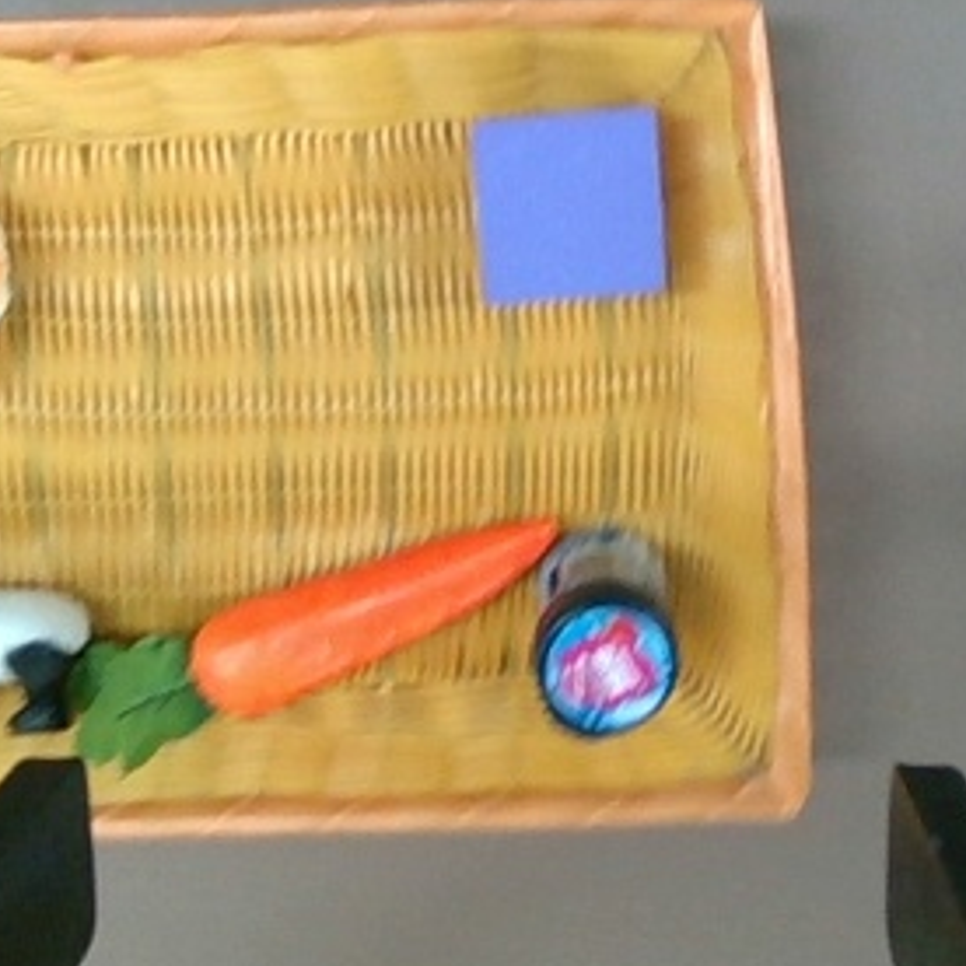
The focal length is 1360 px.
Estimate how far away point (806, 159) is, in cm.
50.8
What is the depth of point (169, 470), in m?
0.515
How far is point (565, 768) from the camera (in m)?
0.484
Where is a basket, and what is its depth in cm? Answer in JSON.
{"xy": [250, 386], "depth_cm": 51.2}
